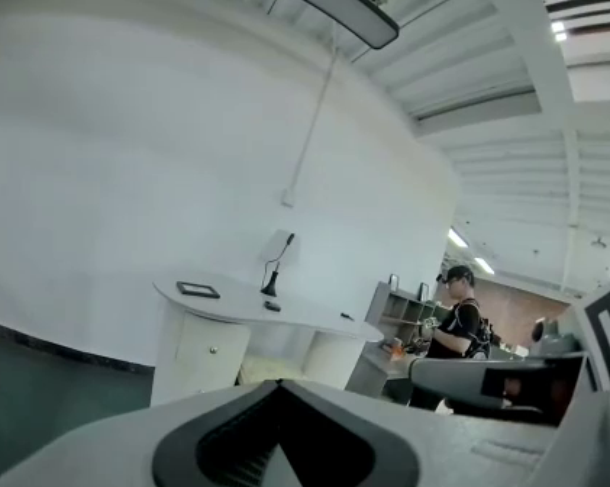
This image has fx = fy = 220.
How far does the rounded pedestal at (197, 355) lie from the point of view of this shot, in cm? Roughly is fine. Spell it out.
=> Seventy centimetres.
Depth of the surface at (293, 222) from the viewer, in cm? Roughly is fine. Spell it out.
=> One hundred forty-three centimetres.
I need to know which of the surface at (465, 367) and the surface at (351, 112) is farther from the camera.
=> The surface at (351, 112).
